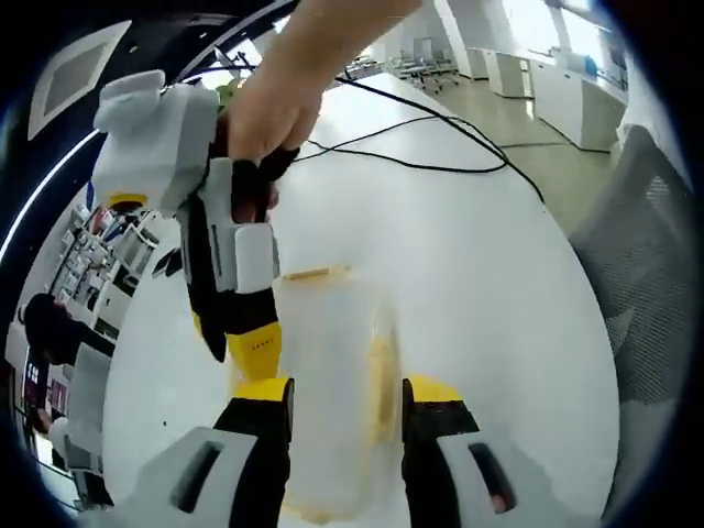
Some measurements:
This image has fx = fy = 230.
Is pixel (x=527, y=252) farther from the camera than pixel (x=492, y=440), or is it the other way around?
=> Pixel (x=527, y=252)
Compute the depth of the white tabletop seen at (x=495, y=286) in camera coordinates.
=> Roughly 18.5 cm
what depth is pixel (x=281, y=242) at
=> Roughly 34.7 cm
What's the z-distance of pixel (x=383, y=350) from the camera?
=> Roughly 19.6 cm
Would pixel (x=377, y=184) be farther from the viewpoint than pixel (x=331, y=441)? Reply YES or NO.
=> YES
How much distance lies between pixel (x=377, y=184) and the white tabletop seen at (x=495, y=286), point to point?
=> Roughly 23.4 cm
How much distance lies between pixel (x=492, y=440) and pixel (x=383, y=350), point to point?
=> Roughly 14.9 cm
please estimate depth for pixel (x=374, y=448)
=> Roughly 14.8 cm
